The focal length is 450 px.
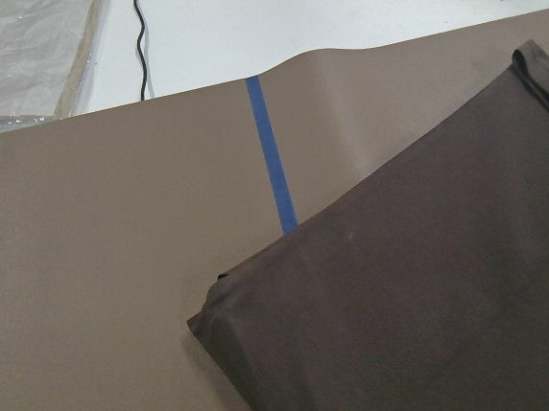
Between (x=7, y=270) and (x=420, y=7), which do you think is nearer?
(x=7, y=270)

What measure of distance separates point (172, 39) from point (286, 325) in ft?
1.322

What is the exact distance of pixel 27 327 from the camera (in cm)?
26.7

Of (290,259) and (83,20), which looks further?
(83,20)

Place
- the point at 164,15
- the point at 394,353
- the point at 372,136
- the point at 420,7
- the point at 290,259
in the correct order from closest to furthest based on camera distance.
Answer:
the point at 394,353 < the point at 290,259 < the point at 372,136 < the point at 420,7 < the point at 164,15

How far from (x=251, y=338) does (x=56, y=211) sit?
0.535 feet

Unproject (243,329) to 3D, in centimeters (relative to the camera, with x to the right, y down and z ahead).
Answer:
(-1.7, 6.9, 24.9)

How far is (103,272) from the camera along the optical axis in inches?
10.96

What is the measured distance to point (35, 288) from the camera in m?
0.278

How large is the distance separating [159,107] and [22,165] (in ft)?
0.352

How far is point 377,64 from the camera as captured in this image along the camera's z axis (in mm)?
336

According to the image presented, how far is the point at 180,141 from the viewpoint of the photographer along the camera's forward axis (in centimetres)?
32.1

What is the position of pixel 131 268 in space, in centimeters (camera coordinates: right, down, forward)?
(-8.9, 3.9, 27.8)

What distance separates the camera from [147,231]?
0.289m

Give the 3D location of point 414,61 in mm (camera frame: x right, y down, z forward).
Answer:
(105, -108, 334)

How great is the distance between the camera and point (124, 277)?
0.276 meters

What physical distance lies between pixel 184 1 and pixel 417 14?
284 millimetres

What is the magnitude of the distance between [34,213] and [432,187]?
265 mm

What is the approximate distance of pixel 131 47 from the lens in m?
0.526

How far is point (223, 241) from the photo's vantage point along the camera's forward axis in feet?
0.918

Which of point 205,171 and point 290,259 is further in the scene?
point 205,171

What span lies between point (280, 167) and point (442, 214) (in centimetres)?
10.8

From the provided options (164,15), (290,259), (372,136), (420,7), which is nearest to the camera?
(290,259)
